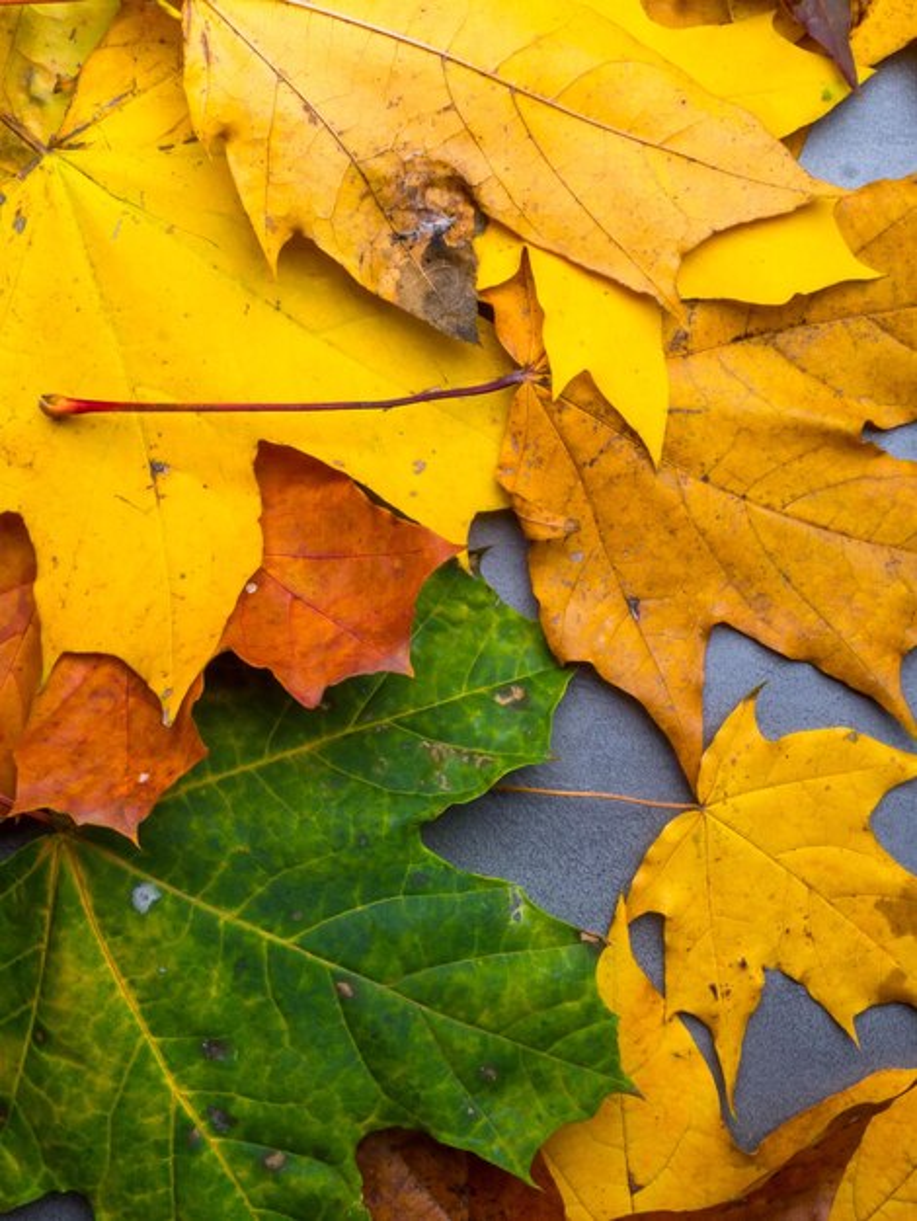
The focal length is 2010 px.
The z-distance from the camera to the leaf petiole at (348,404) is 13.1in.
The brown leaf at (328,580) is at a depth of 13.0in.
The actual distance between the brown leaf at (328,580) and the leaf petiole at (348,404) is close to 1.1in.
